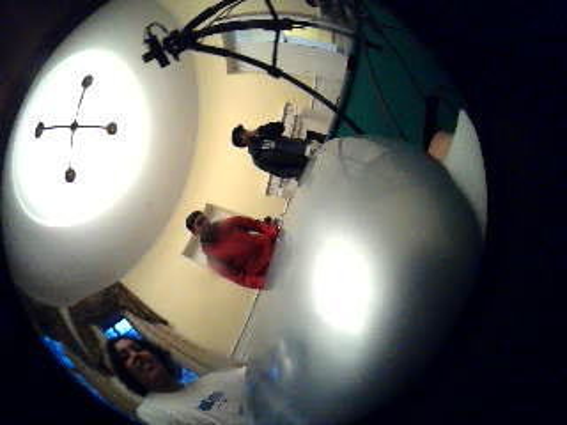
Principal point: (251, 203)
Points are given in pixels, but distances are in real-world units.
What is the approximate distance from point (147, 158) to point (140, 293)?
10.173ft

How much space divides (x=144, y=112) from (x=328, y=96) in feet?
16.85

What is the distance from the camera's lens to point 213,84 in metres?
3.65

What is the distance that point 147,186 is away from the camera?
2.88 m

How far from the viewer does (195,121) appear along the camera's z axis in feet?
13.57

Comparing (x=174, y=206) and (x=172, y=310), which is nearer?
(x=172, y=310)

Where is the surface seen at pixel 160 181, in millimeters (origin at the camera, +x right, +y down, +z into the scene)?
(-2392, -569, 3174)

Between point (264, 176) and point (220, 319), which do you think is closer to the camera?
point (220, 319)

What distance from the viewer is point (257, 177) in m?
3.71

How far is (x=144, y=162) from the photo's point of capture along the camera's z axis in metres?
2.79

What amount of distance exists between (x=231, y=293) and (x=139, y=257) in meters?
2.32

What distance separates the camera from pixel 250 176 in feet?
12.29

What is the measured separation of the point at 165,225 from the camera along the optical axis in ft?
10.61

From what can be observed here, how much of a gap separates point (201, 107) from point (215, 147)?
1.78m

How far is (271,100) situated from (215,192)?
3196 mm

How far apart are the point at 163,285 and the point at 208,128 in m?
4.67

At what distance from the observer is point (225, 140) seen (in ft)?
13.46

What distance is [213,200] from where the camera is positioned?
3625 millimetres

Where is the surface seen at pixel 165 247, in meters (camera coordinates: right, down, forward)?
(-2.024, 1.043, 2.825)

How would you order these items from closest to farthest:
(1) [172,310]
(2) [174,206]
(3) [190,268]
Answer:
(1) [172,310]
(3) [190,268]
(2) [174,206]

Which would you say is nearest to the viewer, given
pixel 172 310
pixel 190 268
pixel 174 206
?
pixel 172 310

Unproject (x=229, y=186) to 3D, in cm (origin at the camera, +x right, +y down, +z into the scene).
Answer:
(-59.7, -44.6, 370.9)

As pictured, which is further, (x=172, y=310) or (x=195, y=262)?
(x=195, y=262)
